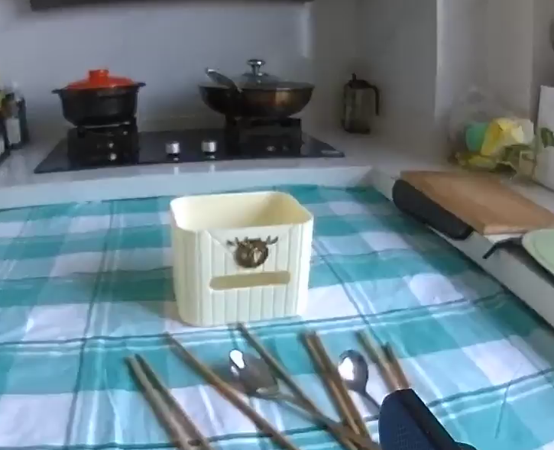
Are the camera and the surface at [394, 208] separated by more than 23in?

yes

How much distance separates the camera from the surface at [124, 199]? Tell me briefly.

37.8in.

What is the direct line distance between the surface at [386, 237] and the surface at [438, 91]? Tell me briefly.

roughly 21.7in

